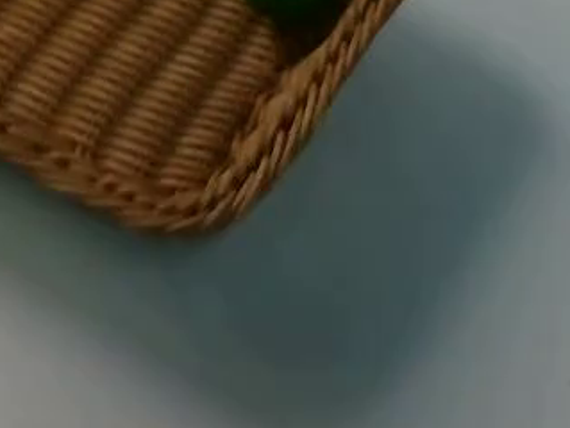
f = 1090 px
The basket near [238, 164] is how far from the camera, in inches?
15.2
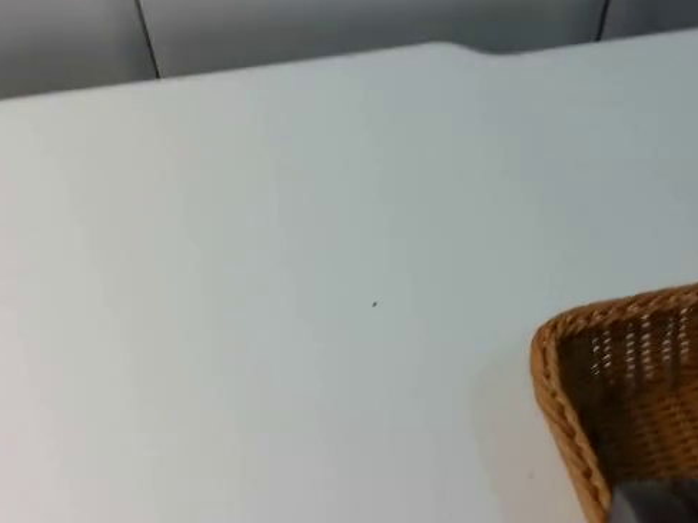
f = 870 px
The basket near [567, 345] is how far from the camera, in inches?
19.3
